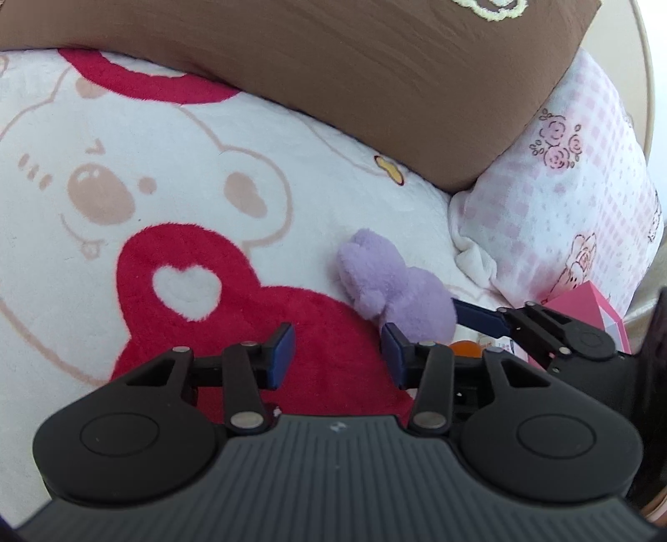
the red blanket at (325, 334) or the white fleece blanket at (317, 175) farther away: the white fleece blanket
farther object (pixel (410, 166) | pixel (267, 269)): pixel (410, 166)
pixel (350, 126) observed depth: 28.9 centimetres
closer one (pixel (298, 307), pixel (306, 399)): pixel (306, 399)
Euclidean distance the white fleece blanket at (317, 175) to the red blanket at (325, 334): 12.9 centimetres
